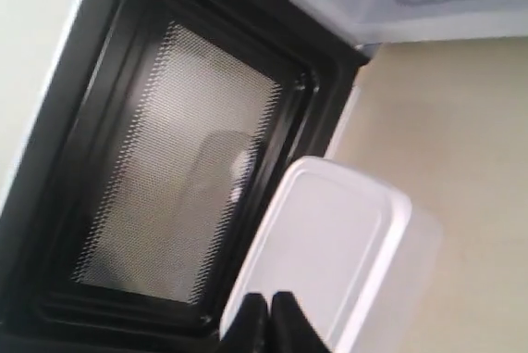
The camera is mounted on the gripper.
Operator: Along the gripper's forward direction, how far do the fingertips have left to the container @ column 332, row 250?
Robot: 19.1 cm.
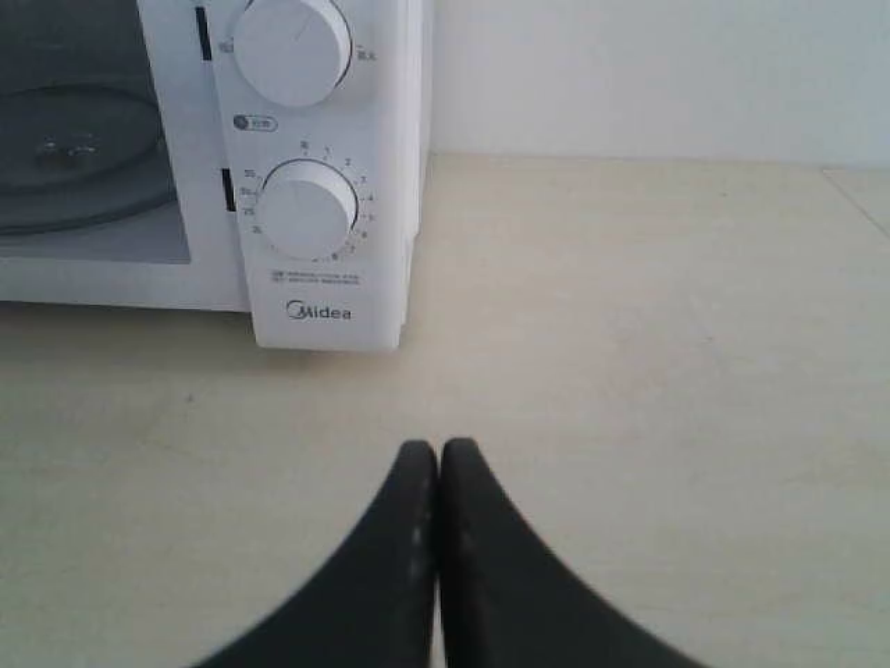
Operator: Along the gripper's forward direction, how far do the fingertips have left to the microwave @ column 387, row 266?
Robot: 23.0 cm.
